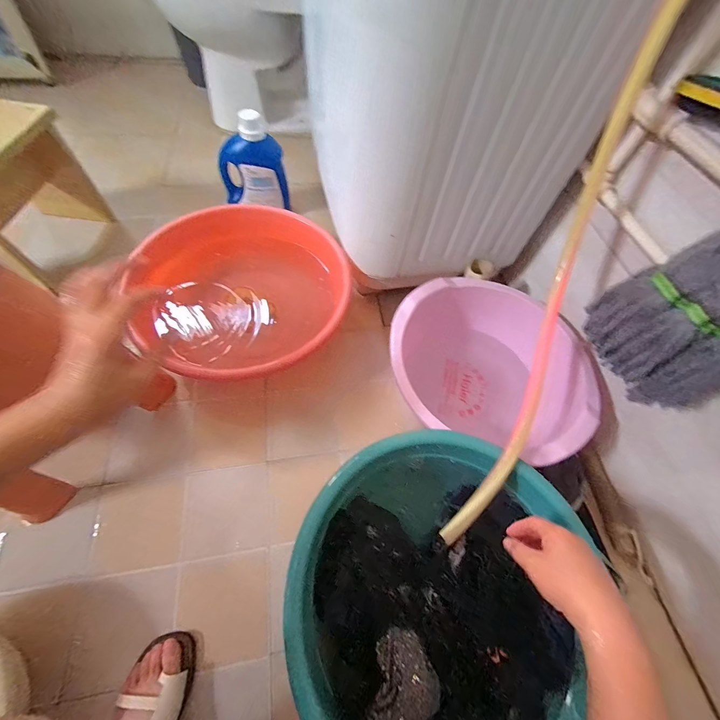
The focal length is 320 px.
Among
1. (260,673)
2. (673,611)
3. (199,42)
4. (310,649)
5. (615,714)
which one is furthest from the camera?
(199,42)

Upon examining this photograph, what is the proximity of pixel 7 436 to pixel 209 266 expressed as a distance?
616mm

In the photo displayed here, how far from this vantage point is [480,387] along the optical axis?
0.742 m

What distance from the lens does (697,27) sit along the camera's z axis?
0.423m

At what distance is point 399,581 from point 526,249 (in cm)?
79.6

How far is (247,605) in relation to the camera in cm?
54.1

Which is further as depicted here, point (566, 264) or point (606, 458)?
point (606, 458)

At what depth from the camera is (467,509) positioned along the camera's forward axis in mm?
470

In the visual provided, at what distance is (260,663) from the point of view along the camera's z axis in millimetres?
503

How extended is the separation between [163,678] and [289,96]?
1.579 metres

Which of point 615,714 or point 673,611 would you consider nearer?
point 615,714

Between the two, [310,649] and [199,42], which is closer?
[310,649]

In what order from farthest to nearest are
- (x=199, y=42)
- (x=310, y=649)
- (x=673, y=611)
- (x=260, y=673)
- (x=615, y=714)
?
(x=199, y=42) > (x=673, y=611) > (x=260, y=673) > (x=310, y=649) > (x=615, y=714)

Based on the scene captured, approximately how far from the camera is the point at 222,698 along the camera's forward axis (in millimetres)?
475

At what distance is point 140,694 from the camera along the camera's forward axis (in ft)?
1.468

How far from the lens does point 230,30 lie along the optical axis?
1.000m

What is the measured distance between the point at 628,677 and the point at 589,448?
0.522 meters

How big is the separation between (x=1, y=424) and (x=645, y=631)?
961mm

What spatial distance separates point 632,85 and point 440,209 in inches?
11.21

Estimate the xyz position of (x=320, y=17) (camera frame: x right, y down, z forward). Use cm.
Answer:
(-7.0, -60.3, 55.6)

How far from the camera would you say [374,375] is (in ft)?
2.324

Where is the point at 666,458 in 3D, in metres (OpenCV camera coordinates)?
(0.529, 0.171, 0.545)

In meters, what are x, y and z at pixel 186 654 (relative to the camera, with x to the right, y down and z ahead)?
(-0.270, 0.460, 0.492)
